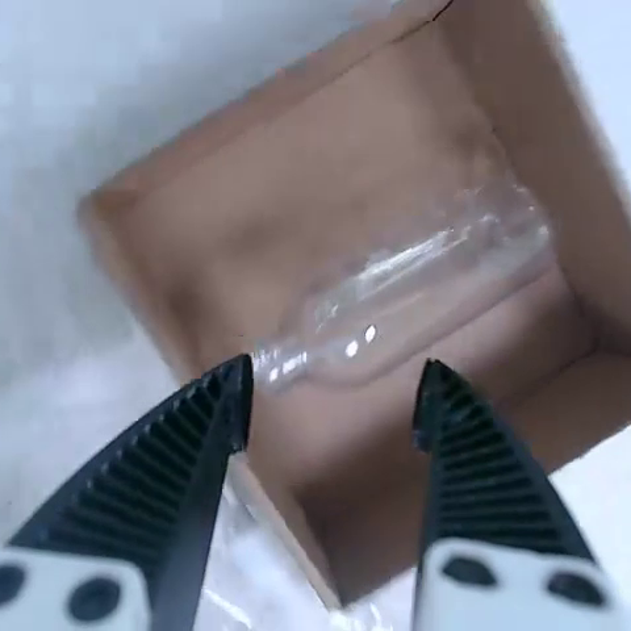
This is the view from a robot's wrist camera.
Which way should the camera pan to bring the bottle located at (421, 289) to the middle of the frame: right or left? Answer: right
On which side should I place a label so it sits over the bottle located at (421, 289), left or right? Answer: right
